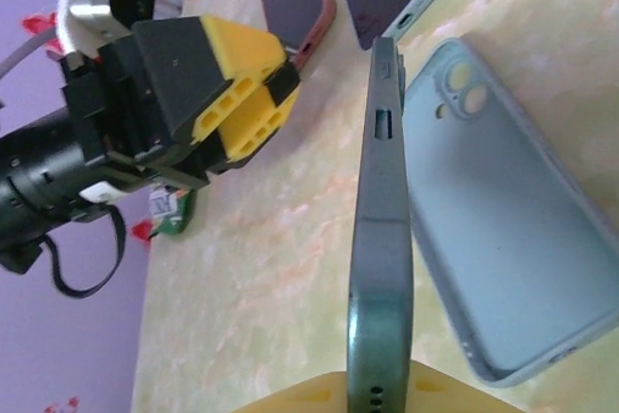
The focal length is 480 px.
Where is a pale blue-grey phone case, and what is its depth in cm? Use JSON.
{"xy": [535, 275], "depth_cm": 18.0}
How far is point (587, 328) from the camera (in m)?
0.158
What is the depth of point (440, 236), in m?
0.222
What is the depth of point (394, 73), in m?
0.117
